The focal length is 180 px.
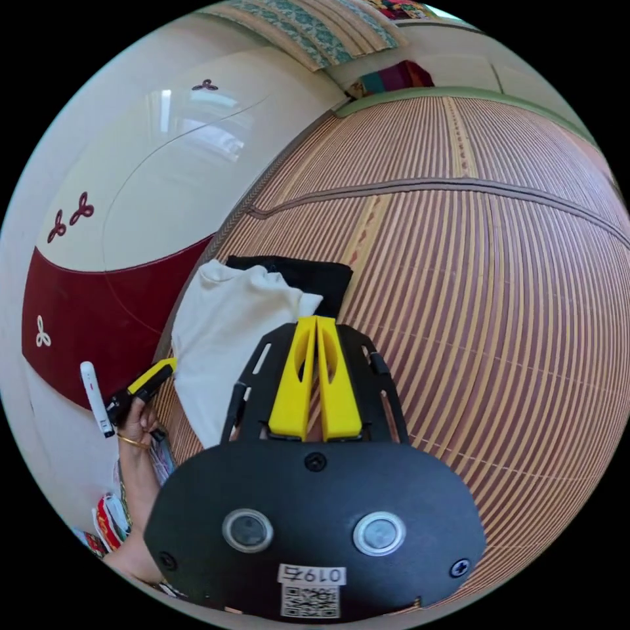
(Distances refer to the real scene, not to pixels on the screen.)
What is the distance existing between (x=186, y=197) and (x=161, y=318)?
0.354 m

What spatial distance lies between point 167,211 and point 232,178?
0.230 meters

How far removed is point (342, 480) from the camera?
39mm

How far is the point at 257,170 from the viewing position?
0.475 metres

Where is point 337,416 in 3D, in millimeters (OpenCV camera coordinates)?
(9, 36, 64)

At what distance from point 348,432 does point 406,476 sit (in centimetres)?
2.6

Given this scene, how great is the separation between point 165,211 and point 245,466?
606 mm

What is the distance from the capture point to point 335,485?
0.038 metres

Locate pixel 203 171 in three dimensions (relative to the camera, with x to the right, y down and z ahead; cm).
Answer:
(-33.8, -45.1, 38.4)

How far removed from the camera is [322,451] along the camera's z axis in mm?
46

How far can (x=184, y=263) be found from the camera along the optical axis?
16.79 inches

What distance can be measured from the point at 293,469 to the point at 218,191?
651mm

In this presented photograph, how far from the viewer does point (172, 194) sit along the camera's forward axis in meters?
0.350

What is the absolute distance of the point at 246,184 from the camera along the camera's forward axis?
0.472 meters

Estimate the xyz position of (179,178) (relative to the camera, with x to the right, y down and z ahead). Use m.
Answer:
(-0.392, -0.410, 0.347)

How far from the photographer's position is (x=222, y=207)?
1.487ft

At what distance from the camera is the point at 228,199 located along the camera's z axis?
457mm

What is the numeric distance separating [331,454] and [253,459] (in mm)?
23
